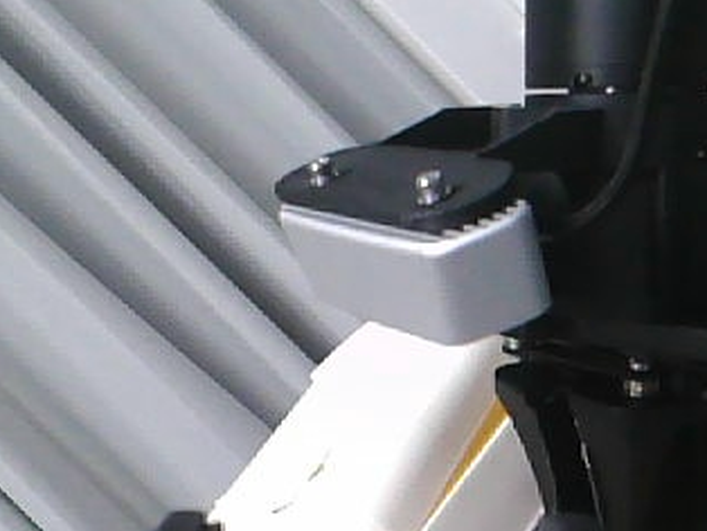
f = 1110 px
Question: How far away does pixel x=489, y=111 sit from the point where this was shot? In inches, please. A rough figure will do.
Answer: Roughly 11 in from the viewpoint.

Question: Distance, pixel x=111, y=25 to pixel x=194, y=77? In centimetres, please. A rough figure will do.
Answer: Around 9 cm.

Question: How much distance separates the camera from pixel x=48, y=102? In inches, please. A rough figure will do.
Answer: It's roughly 38 in from the lens.

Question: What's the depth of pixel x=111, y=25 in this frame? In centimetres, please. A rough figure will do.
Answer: 101 cm or so.

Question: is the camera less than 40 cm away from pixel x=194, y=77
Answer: No

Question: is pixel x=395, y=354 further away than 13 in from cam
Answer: Yes

